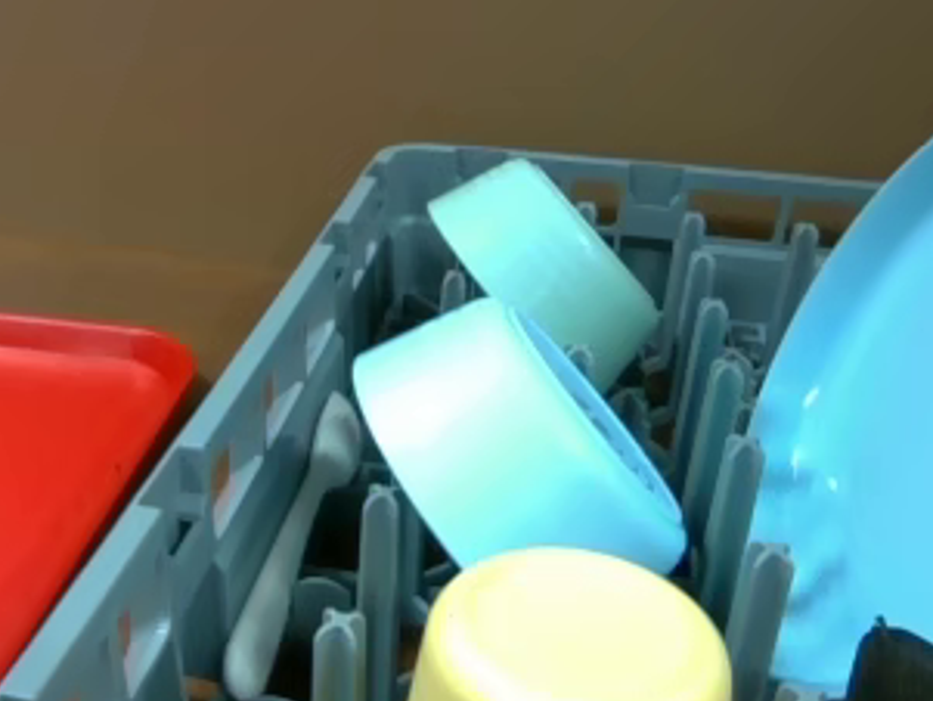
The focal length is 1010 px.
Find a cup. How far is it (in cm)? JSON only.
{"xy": [525, 243], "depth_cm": 40.5}
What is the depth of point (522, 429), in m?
0.270
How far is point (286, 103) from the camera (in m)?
0.619
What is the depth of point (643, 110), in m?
0.575
